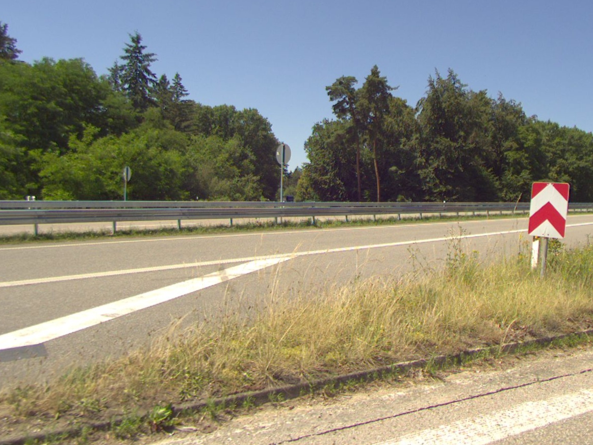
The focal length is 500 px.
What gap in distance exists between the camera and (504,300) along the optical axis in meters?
5.17

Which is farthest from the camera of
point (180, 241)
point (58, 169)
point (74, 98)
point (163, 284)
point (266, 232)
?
point (74, 98)

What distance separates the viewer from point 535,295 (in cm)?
534

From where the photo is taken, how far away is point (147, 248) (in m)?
10.1

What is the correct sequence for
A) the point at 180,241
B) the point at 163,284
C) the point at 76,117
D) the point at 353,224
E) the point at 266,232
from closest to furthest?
the point at 163,284
the point at 180,241
the point at 266,232
the point at 353,224
the point at 76,117

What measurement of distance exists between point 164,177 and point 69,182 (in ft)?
39.4

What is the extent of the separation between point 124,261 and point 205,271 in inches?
68.5

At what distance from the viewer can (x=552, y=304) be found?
17.1ft

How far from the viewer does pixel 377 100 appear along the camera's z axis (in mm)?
73418

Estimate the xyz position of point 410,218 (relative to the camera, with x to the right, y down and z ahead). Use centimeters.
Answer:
(490, -20, 2152)

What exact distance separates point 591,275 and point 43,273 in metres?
7.47

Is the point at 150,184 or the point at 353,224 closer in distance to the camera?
the point at 353,224

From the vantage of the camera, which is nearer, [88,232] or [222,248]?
[222,248]

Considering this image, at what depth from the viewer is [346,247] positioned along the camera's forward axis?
37.1ft

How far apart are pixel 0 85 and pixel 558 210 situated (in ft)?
164

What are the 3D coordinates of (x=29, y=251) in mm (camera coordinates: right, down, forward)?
(-4897, 508, 9386)

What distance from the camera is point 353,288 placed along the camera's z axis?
203 inches

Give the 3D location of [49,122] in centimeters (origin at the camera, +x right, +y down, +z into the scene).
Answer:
(-2216, -865, 4528)

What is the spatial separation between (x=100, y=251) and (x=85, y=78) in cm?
4511

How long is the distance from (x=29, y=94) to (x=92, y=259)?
41.4 metres

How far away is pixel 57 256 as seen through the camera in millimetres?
8839

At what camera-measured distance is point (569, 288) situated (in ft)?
18.5

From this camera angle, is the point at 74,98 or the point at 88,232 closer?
the point at 88,232
